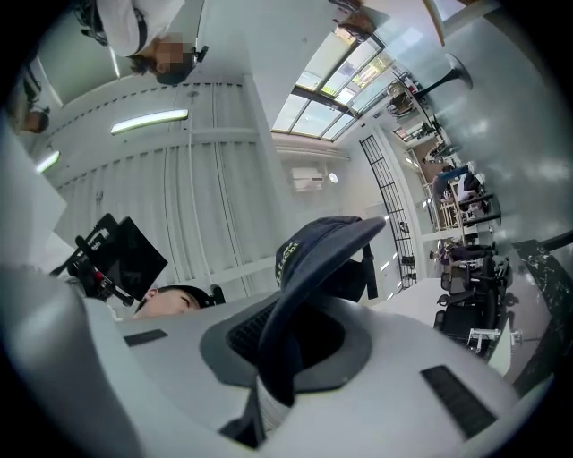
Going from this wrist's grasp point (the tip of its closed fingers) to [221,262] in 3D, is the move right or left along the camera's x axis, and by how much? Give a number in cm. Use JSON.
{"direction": "left", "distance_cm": 83.0}

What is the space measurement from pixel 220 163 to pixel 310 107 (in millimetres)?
4184

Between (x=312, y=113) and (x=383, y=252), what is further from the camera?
(x=383, y=252)

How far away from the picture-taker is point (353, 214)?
6797mm

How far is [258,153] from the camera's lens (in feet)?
6.81

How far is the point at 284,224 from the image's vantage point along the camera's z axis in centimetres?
182.1

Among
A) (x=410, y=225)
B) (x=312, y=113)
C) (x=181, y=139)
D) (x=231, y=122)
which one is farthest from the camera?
(x=410, y=225)

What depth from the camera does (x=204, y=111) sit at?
69.95 inches

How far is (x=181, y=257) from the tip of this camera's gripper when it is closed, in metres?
1.86

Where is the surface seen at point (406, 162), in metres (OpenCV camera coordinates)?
(6.027, -3.243, 5.185)

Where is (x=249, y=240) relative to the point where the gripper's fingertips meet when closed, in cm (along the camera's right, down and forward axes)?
(-50.9, 13.8, 171.1)

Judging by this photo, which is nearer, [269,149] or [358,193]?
[269,149]

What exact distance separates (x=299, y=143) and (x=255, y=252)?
5390 mm

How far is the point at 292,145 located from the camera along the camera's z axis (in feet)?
17.34

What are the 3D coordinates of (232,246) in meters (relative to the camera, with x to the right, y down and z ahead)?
(-0.719, 0.266, 1.705)

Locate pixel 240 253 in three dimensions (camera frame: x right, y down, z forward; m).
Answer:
(-0.620, 0.365, 1.735)

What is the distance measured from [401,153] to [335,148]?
347.1 centimetres

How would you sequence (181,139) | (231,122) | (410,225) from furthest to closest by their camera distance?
(410,225) → (231,122) → (181,139)

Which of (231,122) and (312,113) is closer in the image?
(231,122)

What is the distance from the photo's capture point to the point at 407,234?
511.8 centimetres

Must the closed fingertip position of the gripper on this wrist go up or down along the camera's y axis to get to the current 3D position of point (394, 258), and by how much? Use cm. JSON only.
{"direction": "down", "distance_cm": 167.2}

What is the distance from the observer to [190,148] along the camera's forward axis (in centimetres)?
143.2

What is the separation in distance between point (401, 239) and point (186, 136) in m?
8.30

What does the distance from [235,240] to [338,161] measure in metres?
7.19

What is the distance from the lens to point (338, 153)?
6.44 m

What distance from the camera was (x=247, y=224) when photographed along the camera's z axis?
1.84 m

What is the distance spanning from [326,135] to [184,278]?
719.6 centimetres
